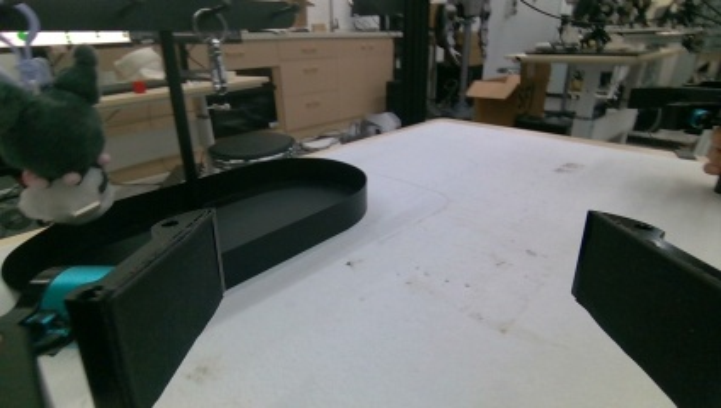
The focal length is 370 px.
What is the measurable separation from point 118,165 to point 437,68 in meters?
3.034

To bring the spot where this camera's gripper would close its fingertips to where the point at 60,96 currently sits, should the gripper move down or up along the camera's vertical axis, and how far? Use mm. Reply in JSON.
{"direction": "up", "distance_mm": 84}

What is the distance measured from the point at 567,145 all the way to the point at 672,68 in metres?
3.096

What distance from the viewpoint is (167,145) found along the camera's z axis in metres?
1.836

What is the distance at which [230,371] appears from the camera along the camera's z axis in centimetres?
19.7

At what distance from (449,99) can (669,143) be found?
184.0cm

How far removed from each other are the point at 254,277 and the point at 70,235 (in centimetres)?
16.6

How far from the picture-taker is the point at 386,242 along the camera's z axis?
31.8 centimetres

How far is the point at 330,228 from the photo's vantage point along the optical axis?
32.2 centimetres

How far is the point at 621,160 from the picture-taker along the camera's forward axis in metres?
0.502

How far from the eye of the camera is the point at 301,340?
0.709 ft

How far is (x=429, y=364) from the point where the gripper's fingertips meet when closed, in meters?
0.120

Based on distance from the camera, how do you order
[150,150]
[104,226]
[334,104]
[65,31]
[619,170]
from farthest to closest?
[334,104], [150,150], [619,170], [104,226], [65,31]

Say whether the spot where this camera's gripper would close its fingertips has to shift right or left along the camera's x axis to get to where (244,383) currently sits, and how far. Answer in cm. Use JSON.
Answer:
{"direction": "left", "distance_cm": 7.0}

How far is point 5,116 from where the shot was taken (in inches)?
9.38

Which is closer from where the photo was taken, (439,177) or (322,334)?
(322,334)

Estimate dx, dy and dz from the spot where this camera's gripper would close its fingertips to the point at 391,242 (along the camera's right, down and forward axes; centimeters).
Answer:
(1.7, 2.5, 20.4)

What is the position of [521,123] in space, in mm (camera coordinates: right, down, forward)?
(975, -491, 2237)

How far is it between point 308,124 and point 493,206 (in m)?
2.969

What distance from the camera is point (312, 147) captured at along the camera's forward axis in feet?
9.376

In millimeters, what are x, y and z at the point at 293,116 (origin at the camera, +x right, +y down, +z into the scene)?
(-563, -730, 3077)

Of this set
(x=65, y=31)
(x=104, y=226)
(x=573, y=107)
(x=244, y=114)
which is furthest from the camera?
(x=573, y=107)

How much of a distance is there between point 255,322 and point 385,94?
3665 millimetres

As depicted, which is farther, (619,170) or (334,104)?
(334,104)

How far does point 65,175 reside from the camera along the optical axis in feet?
0.873

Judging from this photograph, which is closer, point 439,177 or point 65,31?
point 65,31

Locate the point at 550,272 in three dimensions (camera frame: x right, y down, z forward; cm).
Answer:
(14.0, 5.1, 27.2)
